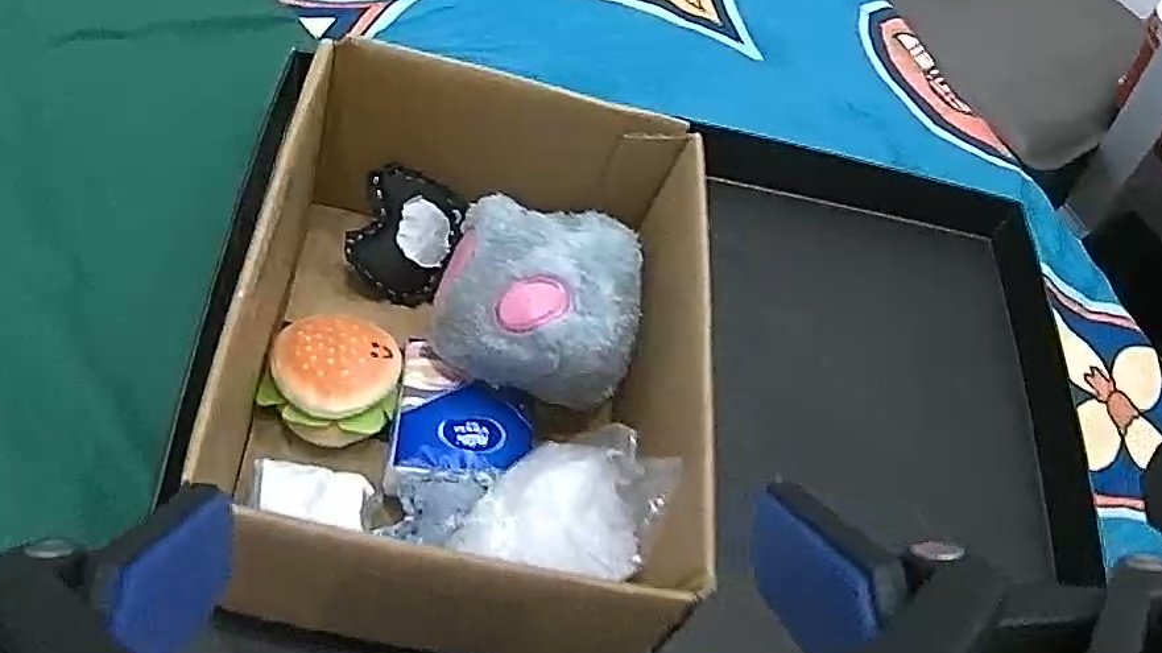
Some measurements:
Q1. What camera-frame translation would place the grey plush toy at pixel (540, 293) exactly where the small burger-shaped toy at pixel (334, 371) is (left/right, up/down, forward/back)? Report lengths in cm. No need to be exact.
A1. left 7, down 3, forward 1

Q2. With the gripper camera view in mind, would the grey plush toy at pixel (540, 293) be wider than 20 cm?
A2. No

